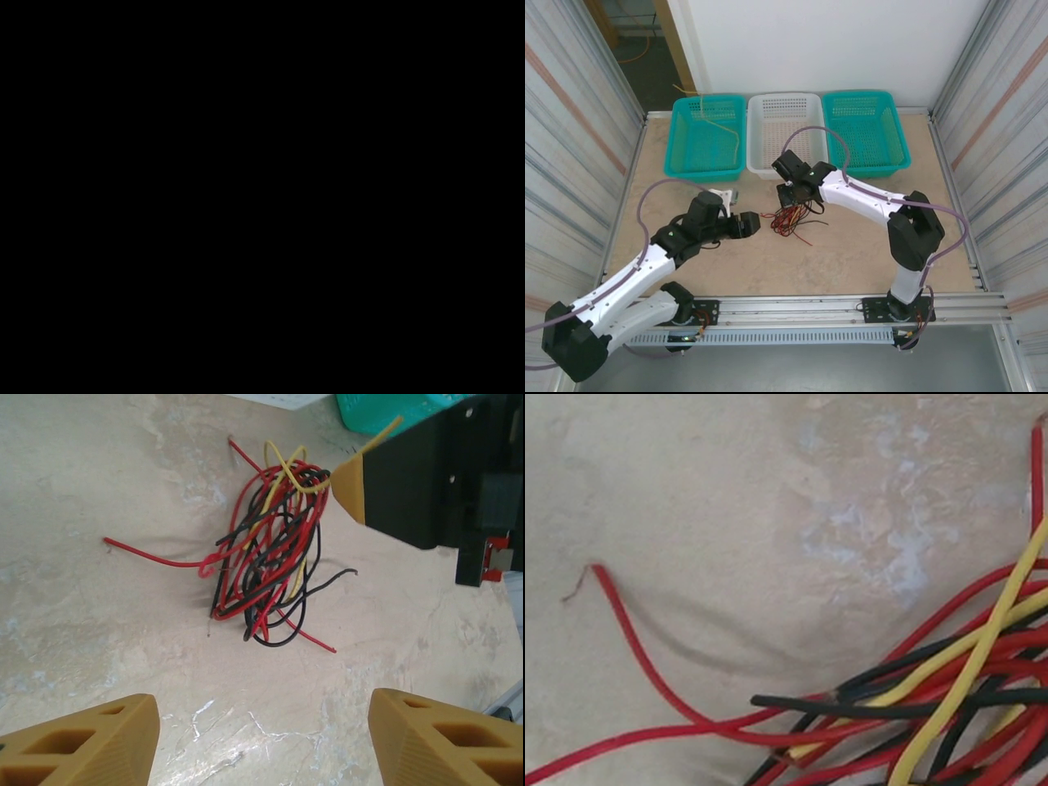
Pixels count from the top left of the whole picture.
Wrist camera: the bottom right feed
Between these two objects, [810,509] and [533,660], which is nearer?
[810,509]

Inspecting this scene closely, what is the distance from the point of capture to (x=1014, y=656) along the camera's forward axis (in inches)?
6.31

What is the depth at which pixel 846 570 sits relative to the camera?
0.199 m

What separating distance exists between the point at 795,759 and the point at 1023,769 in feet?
0.232

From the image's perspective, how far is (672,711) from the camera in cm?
21.4

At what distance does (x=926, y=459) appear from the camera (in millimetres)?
192

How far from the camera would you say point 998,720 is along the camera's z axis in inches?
7.25

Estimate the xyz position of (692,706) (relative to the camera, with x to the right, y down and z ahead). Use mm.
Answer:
(-29, 37, 213)

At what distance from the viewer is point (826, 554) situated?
20.1 cm

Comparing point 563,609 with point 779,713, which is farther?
point 563,609

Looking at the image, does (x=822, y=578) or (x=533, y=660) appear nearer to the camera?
(x=822, y=578)

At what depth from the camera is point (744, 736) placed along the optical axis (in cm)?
20.0

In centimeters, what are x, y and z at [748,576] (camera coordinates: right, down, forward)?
(-1.2, -0.4, 20.8)

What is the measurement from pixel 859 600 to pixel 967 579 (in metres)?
0.034

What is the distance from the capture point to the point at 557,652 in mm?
225

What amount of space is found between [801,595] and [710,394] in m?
0.071

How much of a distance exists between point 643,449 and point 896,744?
0.405ft

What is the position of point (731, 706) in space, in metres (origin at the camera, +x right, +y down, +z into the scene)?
(-0.017, 0.037, 0.209)

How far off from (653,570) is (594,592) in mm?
22

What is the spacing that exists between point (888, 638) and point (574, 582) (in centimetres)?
10.5

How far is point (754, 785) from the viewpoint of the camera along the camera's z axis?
203 mm
